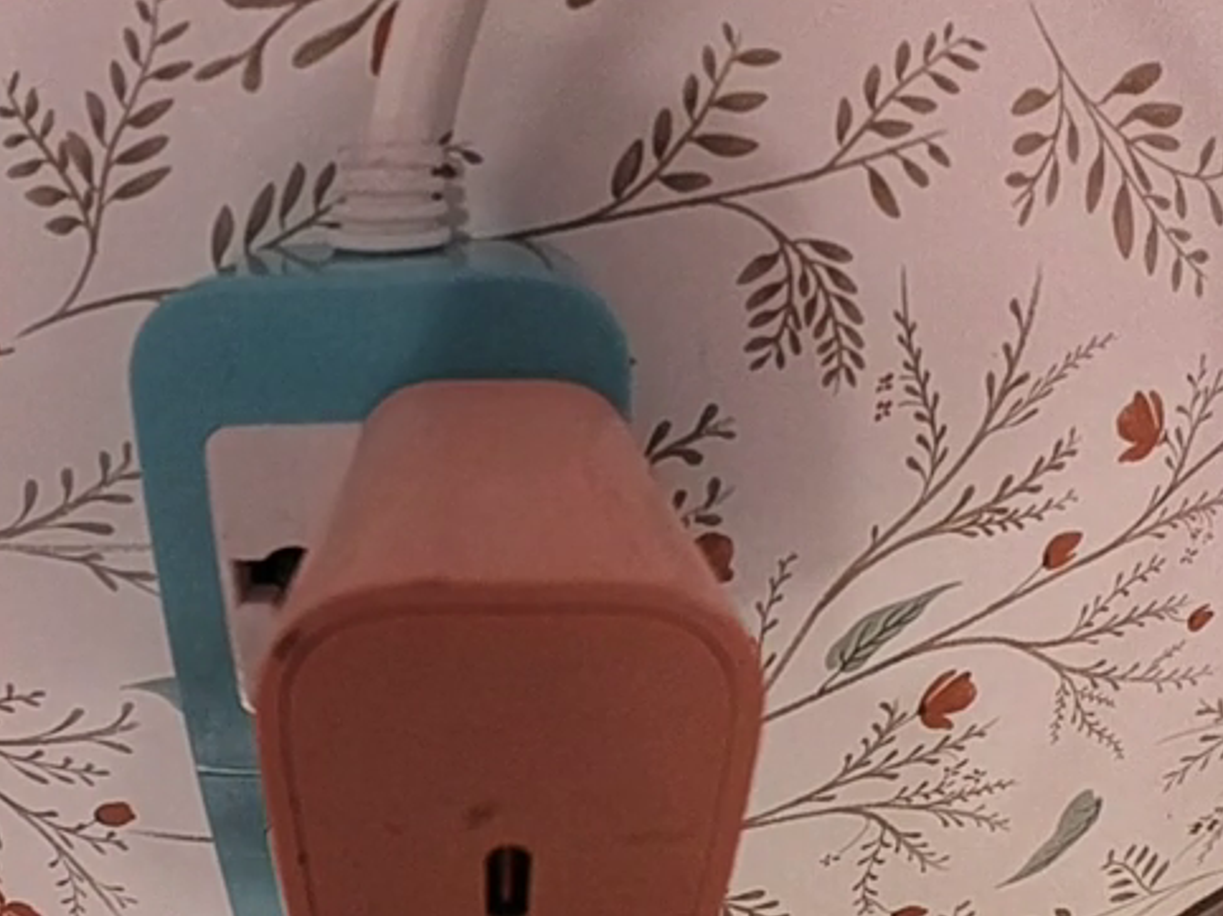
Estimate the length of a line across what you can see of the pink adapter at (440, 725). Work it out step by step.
True size ≈ 2.7 cm
Edge pixels: (260, 725), (759, 725)
Apparent size = 759 - 260 = 499 px
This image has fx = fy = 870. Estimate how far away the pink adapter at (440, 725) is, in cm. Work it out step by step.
Distance from the camera = focal length · true size / apparent size = 870 · 2.7 / 499 = 4.7 cm
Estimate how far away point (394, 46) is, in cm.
9.3
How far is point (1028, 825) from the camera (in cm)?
14.4
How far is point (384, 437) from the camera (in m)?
0.07
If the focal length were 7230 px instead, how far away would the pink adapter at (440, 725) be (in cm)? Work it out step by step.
Distance from the camera = focal length · true size / apparent size = 7230 · 2.7 / 499 = 39.1 cm
